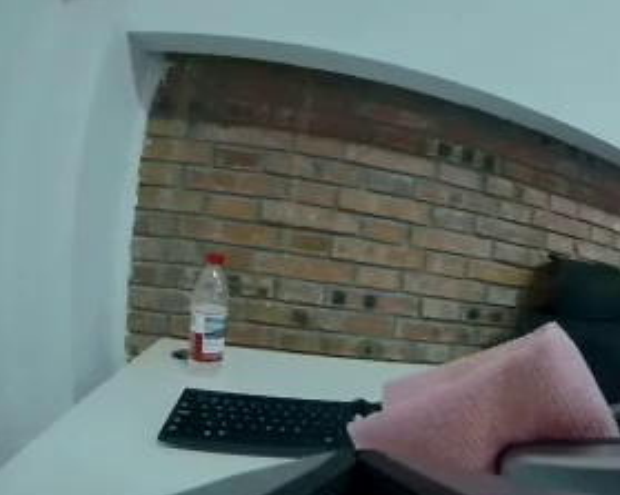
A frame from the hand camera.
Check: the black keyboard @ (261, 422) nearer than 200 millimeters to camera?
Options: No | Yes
No
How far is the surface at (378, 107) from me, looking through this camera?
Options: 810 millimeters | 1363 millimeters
810 millimeters
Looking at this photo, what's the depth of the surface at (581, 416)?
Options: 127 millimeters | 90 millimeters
90 millimeters
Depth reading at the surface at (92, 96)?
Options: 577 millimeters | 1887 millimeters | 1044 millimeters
577 millimeters
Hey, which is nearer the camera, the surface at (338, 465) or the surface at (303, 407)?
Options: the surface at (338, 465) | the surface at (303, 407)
the surface at (338, 465)
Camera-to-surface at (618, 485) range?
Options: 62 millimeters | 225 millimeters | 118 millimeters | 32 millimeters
62 millimeters
